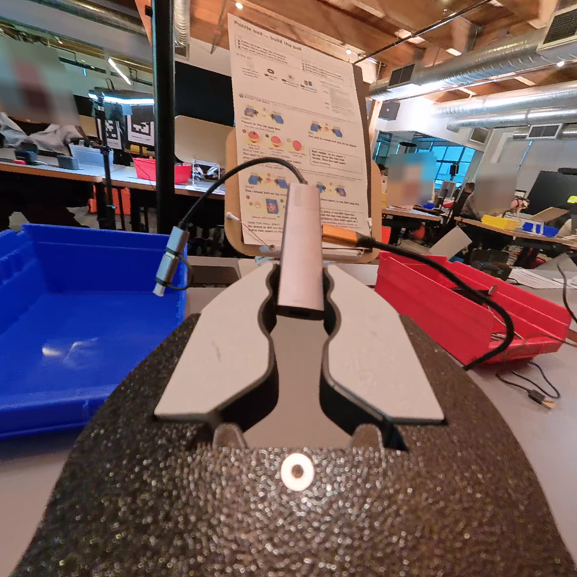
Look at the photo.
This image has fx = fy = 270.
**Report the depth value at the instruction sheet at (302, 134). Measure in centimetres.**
Along the camera's viewing axis, the instruction sheet at (302, 134) is 52.4 centimetres out.

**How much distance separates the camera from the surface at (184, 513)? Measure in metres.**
In camera coordinates, the surface at (184, 513) has a depth of 0.044 metres.

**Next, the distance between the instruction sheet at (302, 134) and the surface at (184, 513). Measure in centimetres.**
In the real scene, the instruction sheet at (302, 134) and the surface at (184, 513) are separated by 58.9 centimetres, point to point.

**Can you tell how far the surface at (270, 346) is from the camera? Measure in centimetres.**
The distance between the lens and the surface at (270, 346) is 8.0 centimetres.

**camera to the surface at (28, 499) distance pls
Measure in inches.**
From the lens, the surface at (28, 499) is about 7.5 inches away.

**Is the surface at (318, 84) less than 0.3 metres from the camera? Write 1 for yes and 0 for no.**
0

